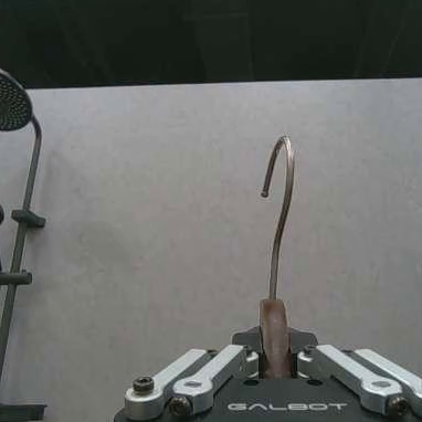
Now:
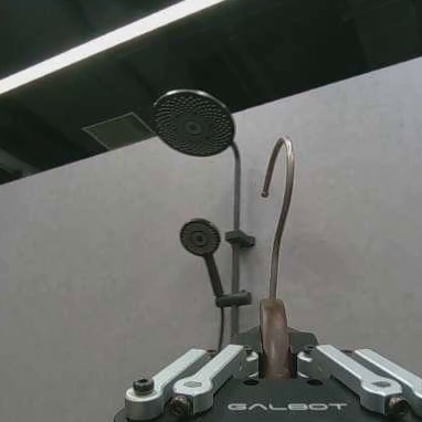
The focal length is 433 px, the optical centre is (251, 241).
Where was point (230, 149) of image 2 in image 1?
[31, 127]
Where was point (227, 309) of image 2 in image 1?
[3, 288]
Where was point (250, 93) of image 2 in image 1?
[85, 64]
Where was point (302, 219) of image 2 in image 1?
[95, 208]
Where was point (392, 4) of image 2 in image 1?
[231, 20]
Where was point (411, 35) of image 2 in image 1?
[244, 53]
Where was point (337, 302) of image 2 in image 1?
[115, 289]
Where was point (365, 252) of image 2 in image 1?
[147, 247]
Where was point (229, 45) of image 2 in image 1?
[65, 9]
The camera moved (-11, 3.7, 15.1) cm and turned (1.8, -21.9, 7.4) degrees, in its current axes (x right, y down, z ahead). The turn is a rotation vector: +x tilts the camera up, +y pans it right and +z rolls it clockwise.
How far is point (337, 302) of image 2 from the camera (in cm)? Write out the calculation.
Same point in image 1: (115, 289)
Lens distortion: small
With the camera's turn undone = (115, 289) rotated by (-1.8, 21.9, -7.4) degrees = (292, 307)
Parallax in x = 292 - 337 = -45 px
Pixels from centre = 292 - 251 = 41 px
Depth = (focal length × move right - pixels from centre × move ahead) / parallax = (433 × (-11) - 41 × 15.1) / (-45) = (-4763 - 619.1) / (-45) = -5382.1 / (-45) = 119.6 cm
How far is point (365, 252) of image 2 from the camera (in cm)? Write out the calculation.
Same point in image 1: (147, 247)
Lens distortion: small
With the camera's turn undone = (147, 247) rotated by (-1.8, 21.9, -7.4) degrees = (317, 263)
Parallax in x = 317 - 365 = -48 px
Pixels from centre = 317 - 251 = 66 px
Depth = (focal length × move right - pixels from centre × move ahead) / parallax = (433 × (-11) - 66 × 15.1) / (-48) = (-4763 - 996.6) / (-48) = -5759.6 / (-48) = 120.0 cm
